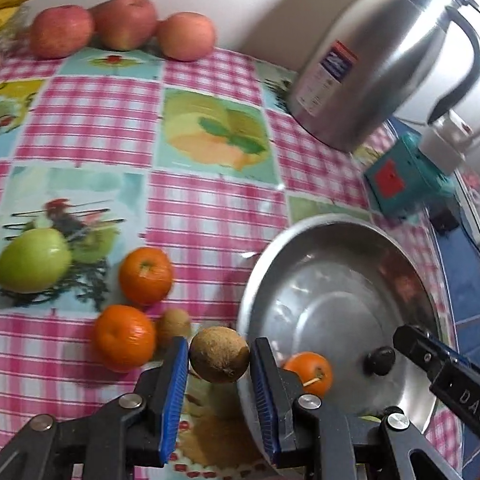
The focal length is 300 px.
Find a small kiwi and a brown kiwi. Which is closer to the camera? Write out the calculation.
Small kiwi: pixel (172, 326), depth ≈ 17.7 cm
Brown kiwi: pixel (220, 354), depth ≈ 11.5 cm
Comparison: 11.5 < 17.7
Closer: brown kiwi
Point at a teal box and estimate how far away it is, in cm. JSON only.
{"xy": [404, 182], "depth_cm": 27.6}
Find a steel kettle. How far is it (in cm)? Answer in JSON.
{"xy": [379, 65], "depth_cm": 22.0}
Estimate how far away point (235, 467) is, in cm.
17.6
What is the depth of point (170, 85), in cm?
28.1
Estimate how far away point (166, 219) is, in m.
0.225
